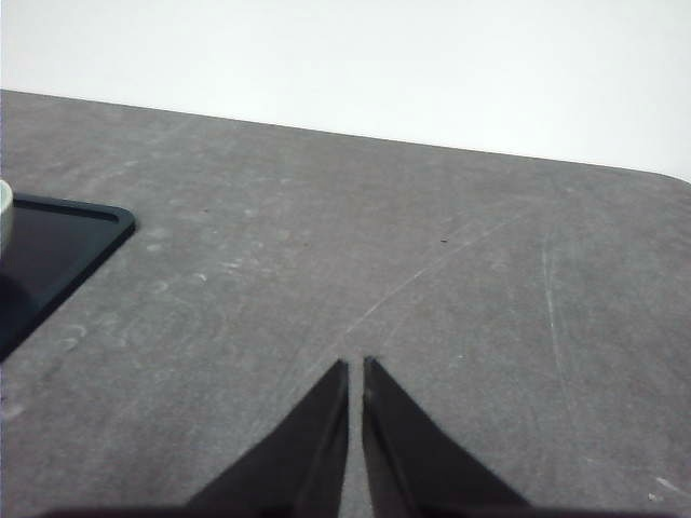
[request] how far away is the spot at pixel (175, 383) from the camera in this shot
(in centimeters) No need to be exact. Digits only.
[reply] 28
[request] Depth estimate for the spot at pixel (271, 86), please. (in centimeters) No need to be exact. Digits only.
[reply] 68
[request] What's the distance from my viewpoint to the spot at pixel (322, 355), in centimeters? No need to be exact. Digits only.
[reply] 31
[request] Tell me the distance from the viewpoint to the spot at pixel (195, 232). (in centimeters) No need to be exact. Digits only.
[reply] 43
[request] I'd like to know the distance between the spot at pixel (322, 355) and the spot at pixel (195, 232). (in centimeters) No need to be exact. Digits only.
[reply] 18
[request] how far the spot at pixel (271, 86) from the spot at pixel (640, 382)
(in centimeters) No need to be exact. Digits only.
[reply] 57
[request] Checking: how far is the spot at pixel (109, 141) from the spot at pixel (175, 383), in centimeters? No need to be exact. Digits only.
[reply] 41
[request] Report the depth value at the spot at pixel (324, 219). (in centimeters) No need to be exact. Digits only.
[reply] 48
